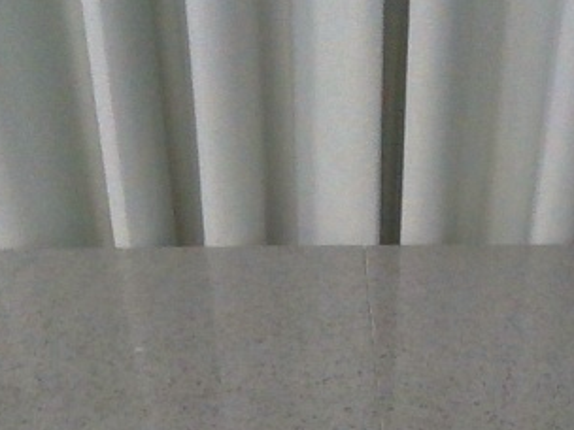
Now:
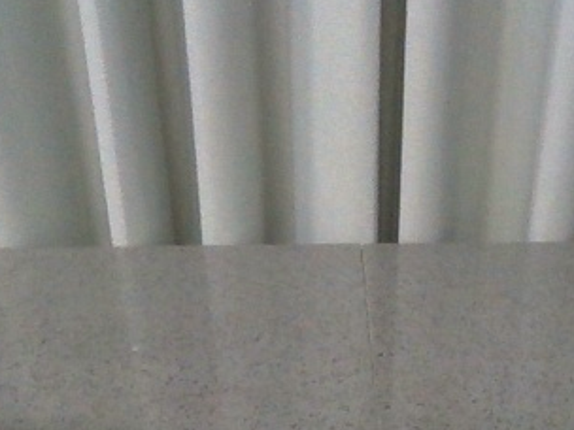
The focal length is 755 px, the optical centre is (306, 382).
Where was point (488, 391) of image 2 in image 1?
[490, 393]
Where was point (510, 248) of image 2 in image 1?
[512, 250]
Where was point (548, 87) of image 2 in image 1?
[550, 89]
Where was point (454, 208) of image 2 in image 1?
[456, 210]
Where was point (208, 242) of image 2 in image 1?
[210, 243]
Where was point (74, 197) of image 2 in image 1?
[77, 198]
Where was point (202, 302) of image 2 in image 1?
[205, 303]
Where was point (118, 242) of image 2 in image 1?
[120, 243]
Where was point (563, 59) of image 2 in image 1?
[566, 61]
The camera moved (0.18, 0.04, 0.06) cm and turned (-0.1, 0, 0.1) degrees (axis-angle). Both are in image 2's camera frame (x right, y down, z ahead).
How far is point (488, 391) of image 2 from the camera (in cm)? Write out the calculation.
Match in image 1: (490, 393)
Lens distortion: small
Corrected for the turn = (490, 393) rotated by (0.1, 0, -0.1) degrees = (490, 391)
Parallax in x = 490 - 488 = 2 px, too small to triangulate
Depth by eye ≈ 44.1 cm
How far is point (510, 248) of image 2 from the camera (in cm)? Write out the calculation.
Match in image 1: (512, 250)
Lens distortion: small
Corrected for the turn = (512, 250) rotated by (0.1, 0, -0.1) degrees = (512, 248)
Parallax in x = 512 - 510 = 2 px, too small to triangulate
Depth by eye ≈ 64.6 cm
